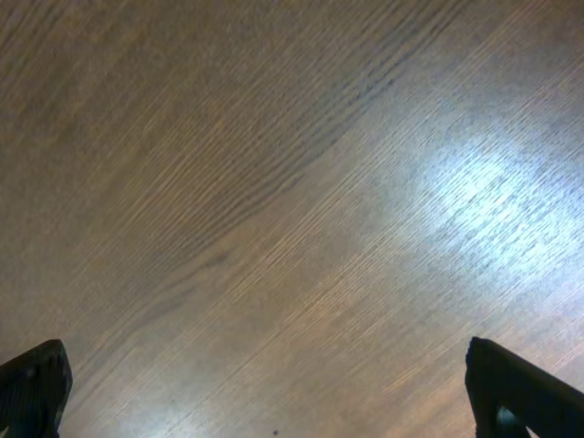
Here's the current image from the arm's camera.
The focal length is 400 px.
> Is the spot at pixel 219,61 in excess of 20 inches from the lens?
(A) No
(B) Yes
A
> For this image, determine the depth of the spot at pixel 357,308.
(A) 6.2 inches
(B) 12.1 inches
B
> Along the viewing direction, how far away is the spot at pixel 416,273?
(A) 11.9 inches
(B) 6.2 inches
A
> How far do you reckon the spot at pixel 69,336 is from the spot at pixel 416,273?
(A) 6.0 inches
(B) 3.4 inches
(C) 18.3 inches
(D) 10.5 inches
D
> Range to the spot at pixel 278,257?
(A) 11.2 inches
(B) 5.4 inches
(C) 2.6 inches
A
> Give me the depth of the spot at pixel 69,336.
(A) 3.2 inches
(B) 11.2 inches
(C) 21.1 inches
(D) 6.0 inches
B
> Work out how far the spot at pixel 309,203 is from the camera's viewpoint.
(A) 7.4 inches
(B) 10.8 inches
(C) 15.6 inches
(D) 22.5 inches
B
> Can you tell how far the spot at pixel 346,236 is from the camera?
(A) 18.8 inches
(B) 11.2 inches
B
